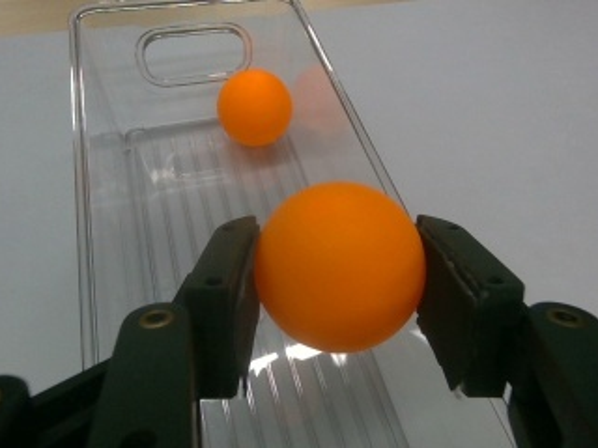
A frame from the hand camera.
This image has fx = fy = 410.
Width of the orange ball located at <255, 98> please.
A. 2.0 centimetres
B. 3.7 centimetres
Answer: B
